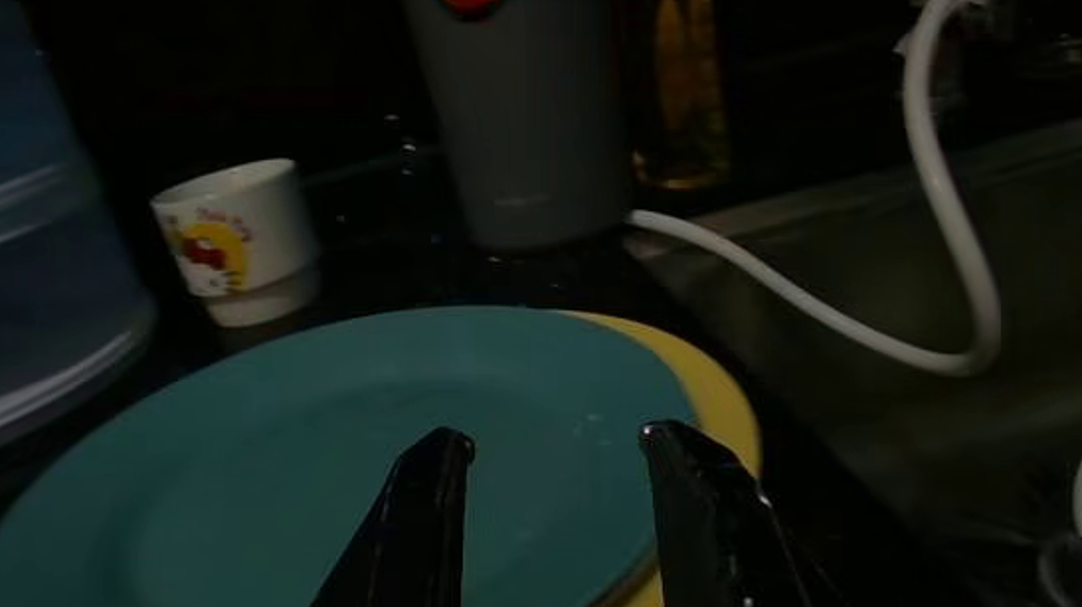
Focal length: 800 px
gripper aperture needed for the small cup? 0.076 metres
Which is at a greater distance from the camera, the small cup or the teal plate? the small cup
